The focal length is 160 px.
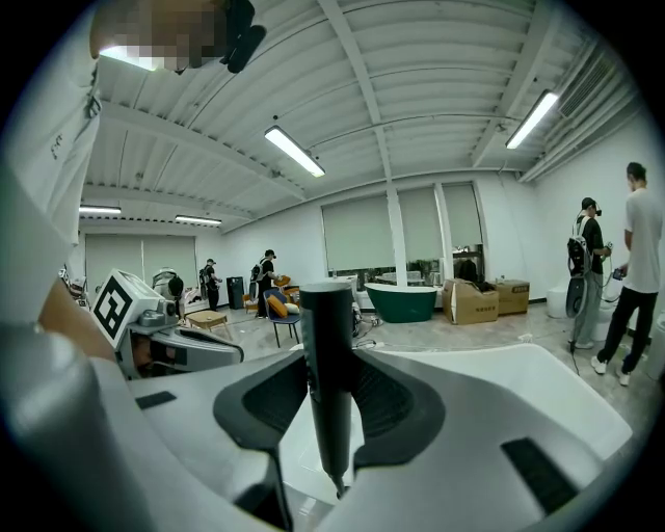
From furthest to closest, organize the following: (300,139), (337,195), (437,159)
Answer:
(337,195) > (437,159) > (300,139)

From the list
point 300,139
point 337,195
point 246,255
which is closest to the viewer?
point 300,139

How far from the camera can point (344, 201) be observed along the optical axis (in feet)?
10.96

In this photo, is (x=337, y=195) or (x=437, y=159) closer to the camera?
(x=437, y=159)

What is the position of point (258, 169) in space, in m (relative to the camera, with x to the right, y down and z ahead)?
(-1.158, -1.600, 2.053)

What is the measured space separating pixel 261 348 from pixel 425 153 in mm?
4059

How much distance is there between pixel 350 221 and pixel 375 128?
79.73 inches

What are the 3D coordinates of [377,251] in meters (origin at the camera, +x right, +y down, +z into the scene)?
(0.948, -0.434, 3.216)

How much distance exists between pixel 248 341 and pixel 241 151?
2.86 meters

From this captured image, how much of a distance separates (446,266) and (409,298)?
3.718 ft

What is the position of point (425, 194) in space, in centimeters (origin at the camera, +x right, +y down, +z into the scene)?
(187.3, -157.3, 271.0)

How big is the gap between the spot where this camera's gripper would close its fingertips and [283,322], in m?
1.99

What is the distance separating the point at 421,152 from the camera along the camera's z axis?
203.7 centimetres

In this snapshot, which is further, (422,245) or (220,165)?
(422,245)

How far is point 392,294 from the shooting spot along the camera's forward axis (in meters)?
2.36

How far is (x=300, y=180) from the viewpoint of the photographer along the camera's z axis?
2.83 m

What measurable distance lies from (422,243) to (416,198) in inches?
36.41

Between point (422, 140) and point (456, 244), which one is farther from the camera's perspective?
point (456, 244)

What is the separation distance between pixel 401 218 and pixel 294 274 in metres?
2.79

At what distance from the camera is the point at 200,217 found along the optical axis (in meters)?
2.83

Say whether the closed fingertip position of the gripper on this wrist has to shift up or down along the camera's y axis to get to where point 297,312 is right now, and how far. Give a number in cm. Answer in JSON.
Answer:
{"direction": "down", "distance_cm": 51.2}

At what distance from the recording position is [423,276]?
2933 millimetres

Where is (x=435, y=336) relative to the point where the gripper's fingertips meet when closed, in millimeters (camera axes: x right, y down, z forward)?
(1399, 804, 1706)

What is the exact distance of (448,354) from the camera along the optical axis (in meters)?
0.64

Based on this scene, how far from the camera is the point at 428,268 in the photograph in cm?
286.9

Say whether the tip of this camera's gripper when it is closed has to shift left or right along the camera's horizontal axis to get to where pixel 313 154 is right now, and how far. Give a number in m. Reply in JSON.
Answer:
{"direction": "left", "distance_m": 0.293}

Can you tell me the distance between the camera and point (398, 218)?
2909 millimetres
